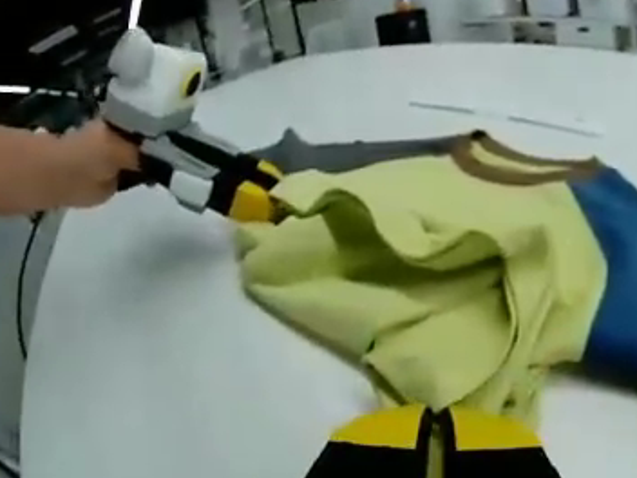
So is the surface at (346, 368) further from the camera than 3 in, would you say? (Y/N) Y
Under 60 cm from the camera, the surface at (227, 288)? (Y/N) Y
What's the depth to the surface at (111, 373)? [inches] 8.8 in, roughly.
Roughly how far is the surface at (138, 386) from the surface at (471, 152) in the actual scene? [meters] That's roughly 0.316 m.
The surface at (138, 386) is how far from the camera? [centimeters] It's roughly 20.2 cm from the lens.
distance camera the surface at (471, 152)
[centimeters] 31.4 cm, roughly.
